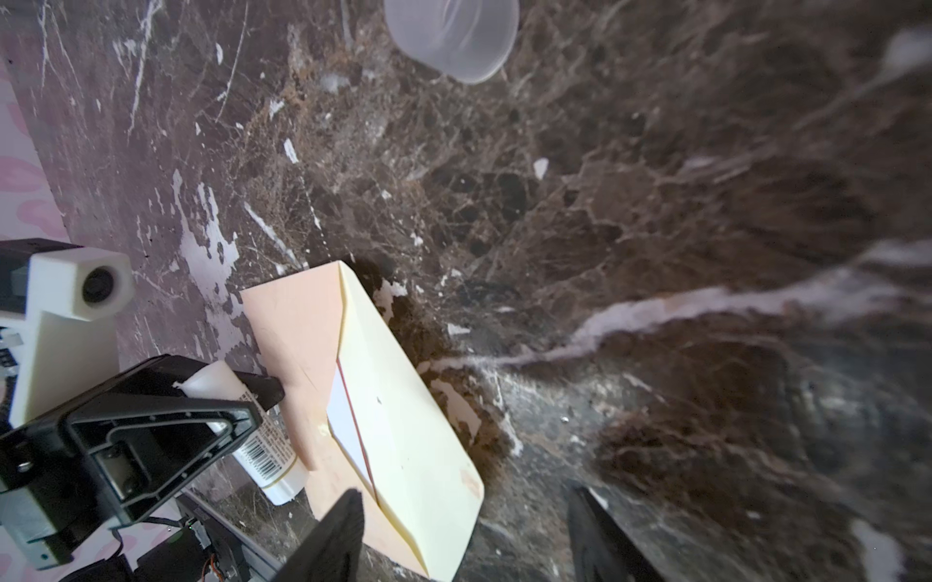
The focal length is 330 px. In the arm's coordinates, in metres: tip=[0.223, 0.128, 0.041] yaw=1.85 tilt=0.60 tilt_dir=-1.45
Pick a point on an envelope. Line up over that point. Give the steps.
Envelope: pixel (328, 346)
Spot straight below the gripper: (507, 412)
Error right in the image: about -0.100 m
Error up in the image: about -0.005 m (measured in the arm's xy plane; from this camera angle, the point appears above the landing spot)
Image right, in the arm's axes = (cos(yaw), sin(yaw)) = (cos(1.85), sin(1.85)) = (-0.276, 0.961)
Image up, in the arm's axes = (-sin(yaw), cos(yaw)) = (-0.961, -0.276)
Move = error right * image right + error up * image up = -0.100 * (-0.276, 0.961) + (-0.005) * (-0.961, -0.276) = (0.032, -0.095) m
New position = tip + move = (0.223, 0.128) + (0.032, -0.095) = (0.255, 0.033) m
Length of the move = sqrt(0.032^2 + (-0.095)^2) = 0.100 m
Already lined up (within 0.02 m)? 0.100 >= 0.02, so no
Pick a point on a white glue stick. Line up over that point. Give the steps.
White glue stick: pixel (267, 457)
Spot straight below the gripper: (507, 412)
Error right in the image: about -0.139 m
Error up in the image: about -0.076 m
Image right, in the arm's axes = (cos(yaw), sin(yaw)) = (cos(1.85), sin(1.85)) = (-0.276, 0.961)
Image up, in the arm's axes = (-sin(yaw), cos(yaw)) = (-0.961, -0.276)
Move = error right * image right + error up * image up = -0.139 * (-0.276, 0.961) + (-0.076) * (-0.961, -0.276) = (0.111, -0.113) m
New position = tip + move = (0.223, 0.128) + (0.111, -0.113) = (0.334, 0.015) m
Length of the move = sqrt(0.111^2 + (-0.113)^2) = 0.158 m
Already lined up (within 0.02 m)? 0.158 >= 0.02, so no
